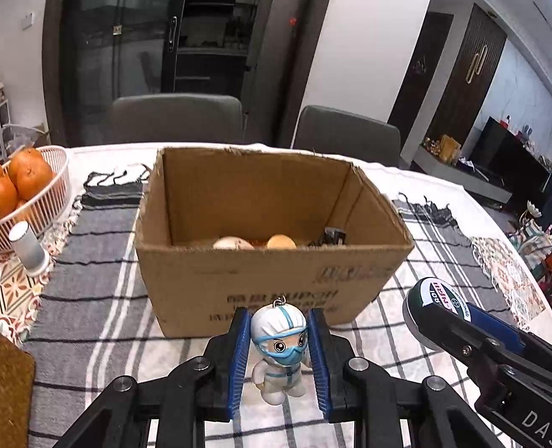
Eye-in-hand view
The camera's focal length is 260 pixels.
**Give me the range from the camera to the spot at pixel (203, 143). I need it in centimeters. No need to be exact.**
about 62 centimeters

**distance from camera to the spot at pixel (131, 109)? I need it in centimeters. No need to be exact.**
about 55 centimeters

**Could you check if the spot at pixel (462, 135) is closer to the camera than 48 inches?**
no

